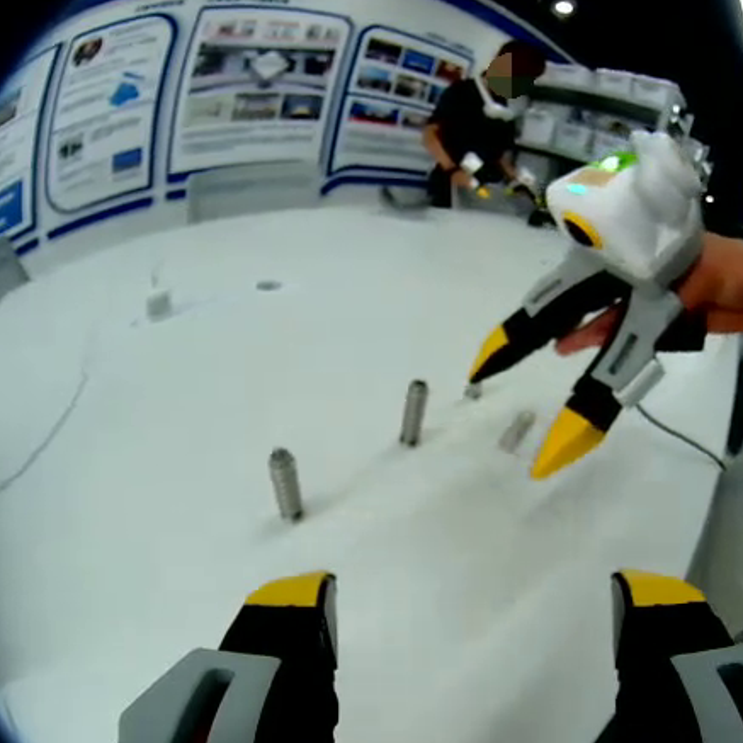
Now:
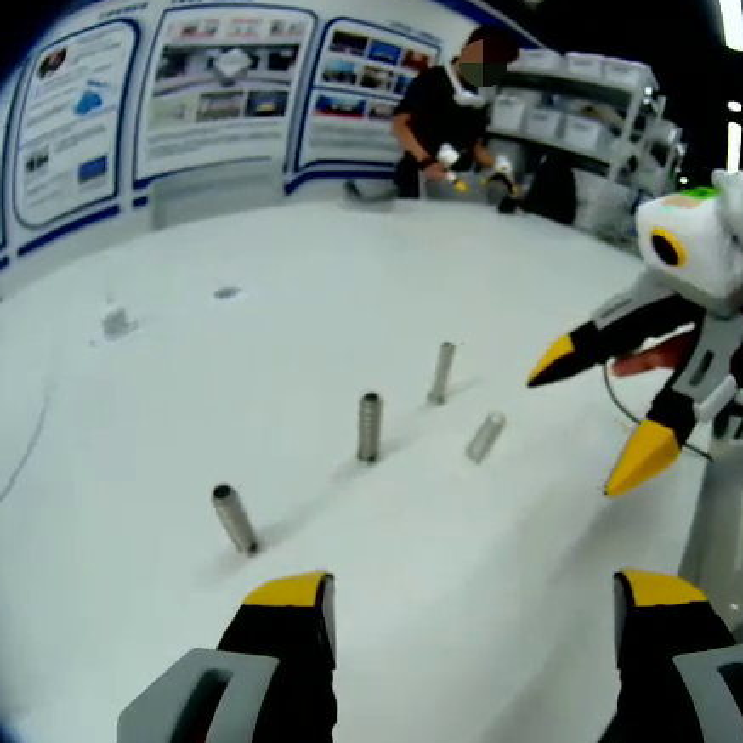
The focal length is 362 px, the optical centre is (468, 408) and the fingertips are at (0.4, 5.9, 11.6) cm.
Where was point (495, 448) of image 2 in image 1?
[524, 443]
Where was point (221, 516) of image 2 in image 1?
[275, 479]
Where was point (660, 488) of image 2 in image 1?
[673, 494]
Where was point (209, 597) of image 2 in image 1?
[248, 561]
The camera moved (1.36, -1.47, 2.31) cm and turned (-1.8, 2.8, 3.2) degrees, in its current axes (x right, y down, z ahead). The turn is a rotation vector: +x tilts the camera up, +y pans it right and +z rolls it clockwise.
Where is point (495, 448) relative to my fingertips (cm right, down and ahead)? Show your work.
Same point in image 1: (524, 443)
Lens distortion: small
Without the rotation = (524, 443) rotated by (1.8, -2.8, -3.2) degrees = (507, 429)
Disparity in y = 429 - 448 = -19 px
Pixels from centre = 429 - 408 = 21 px
Depth = (focal length * move down - pixels from centre * move ahead) / disparity = (362 * (-1.47) - 21 * 2.31) / (-19) = (-532.14 - 48.51) / (-19) = -580.65 / (-19) = 30.6 cm
Right of the camera = (x - centre x) * depth / focal length = (495 - 468) * 30.6 / 362 = 2.3 cm
Down from the camera = (y - centre y) * depth / focal length = (448 - 408) * 30.6 / 362 = 3.4 cm
From the fingertips = (right, down, depth) - fingertips = (2.3, 3.4, 30.6) - (0.4, 5.9, 11.6) = (1.9, -2.5, 19.0) cm
If I closed now, would that point be between the fingertips? no
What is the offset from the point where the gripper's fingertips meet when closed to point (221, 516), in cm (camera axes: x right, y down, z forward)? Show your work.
Same point in image 1: (275, 479)
Lens distortion: too large to triangulate
Depth by eye: about 14.8 cm
Right of the camera: about -12.6 cm
Down from the camera: about 5.5 cm
From the fingertips = (right, down, depth) - fingertips = (-12.6, 5.5, 14.8) - (0.4, 5.9, 11.6) = (-13.0, -0.4, 3.2) cm
If I closed now, would that point be between the fingertips? no
